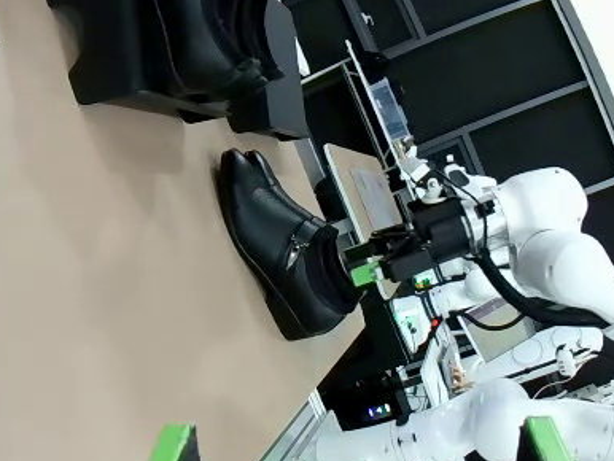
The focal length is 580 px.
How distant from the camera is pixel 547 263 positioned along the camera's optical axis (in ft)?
2.228

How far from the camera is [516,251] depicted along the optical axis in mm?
745

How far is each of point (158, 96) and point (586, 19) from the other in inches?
177.37

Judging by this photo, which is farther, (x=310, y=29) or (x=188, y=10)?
(x=310, y=29)

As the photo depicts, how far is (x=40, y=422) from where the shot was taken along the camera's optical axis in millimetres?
333

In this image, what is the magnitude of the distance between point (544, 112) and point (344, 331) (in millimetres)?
4114

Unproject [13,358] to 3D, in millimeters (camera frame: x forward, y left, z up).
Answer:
(334, 192, -79)

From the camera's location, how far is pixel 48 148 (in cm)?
45.0

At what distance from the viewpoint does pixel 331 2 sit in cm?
511.8

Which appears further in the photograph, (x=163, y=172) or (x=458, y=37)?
(x=458, y=37)

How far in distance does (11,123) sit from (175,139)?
0.924 ft

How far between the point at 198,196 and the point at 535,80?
4.467 metres

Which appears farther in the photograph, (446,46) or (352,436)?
(446,46)

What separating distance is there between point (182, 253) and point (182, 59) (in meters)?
0.200

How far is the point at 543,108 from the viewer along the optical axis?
4464 mm

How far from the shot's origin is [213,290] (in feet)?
2.068

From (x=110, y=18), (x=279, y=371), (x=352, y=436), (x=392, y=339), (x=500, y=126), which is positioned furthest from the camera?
(x=500, y=126)

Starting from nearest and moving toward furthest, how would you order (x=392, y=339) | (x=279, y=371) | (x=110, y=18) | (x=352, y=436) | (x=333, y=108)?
(x=110, y=18) < (x=279, y=371) < (x=352, y=436) < (x=392, y=339) < (x=333, y=108)

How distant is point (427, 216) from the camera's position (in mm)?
748

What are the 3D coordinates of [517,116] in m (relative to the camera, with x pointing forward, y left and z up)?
(4.547, -1.744, 0.977)

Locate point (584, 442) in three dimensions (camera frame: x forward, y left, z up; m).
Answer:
(0.791, -0.435, -0.333)

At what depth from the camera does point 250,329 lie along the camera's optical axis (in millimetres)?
677

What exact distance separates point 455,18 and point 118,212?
188.83 inches
